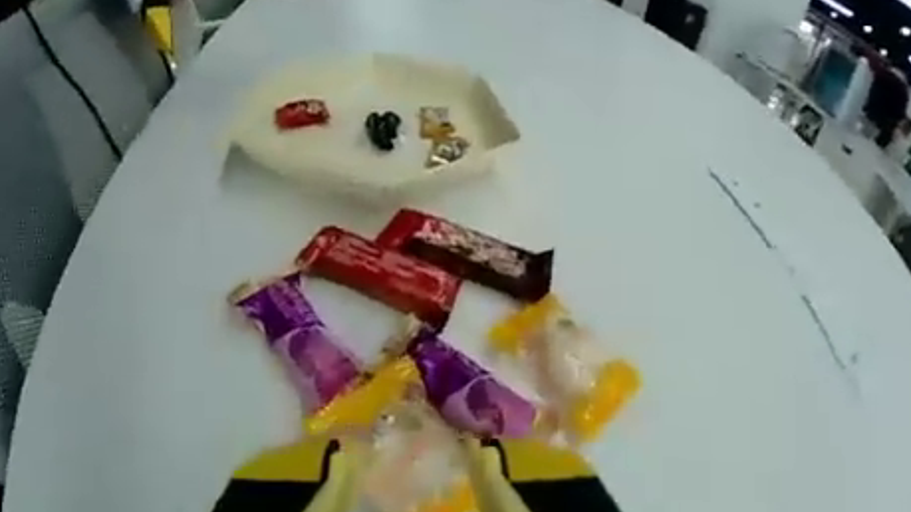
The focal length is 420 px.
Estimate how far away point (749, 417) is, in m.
0.18
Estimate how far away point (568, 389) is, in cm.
17.7
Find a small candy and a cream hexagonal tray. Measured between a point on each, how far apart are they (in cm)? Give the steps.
Small candy: at (467, 253), depth ≈ 22.5 cm
Cream hexagonal tray: at (382, 78), depth ≈ 37.5 cm
Gap across the image ≈ 18.1 cm
Depth gap = 37.5 − 22.5 = 15.0 cm
Straight-line distance = √(gap across the image² + depth gap²) = √(18.1² + 15.0²) = 23.5 cm
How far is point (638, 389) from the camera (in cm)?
18.5
